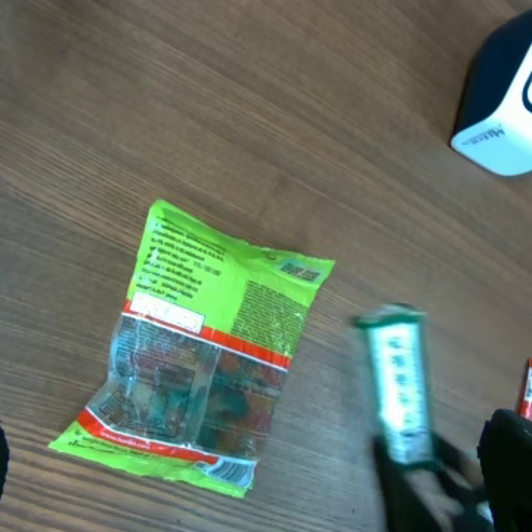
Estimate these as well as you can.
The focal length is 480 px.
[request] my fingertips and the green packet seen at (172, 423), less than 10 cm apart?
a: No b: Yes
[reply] a
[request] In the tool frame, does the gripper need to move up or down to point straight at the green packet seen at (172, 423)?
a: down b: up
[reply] a
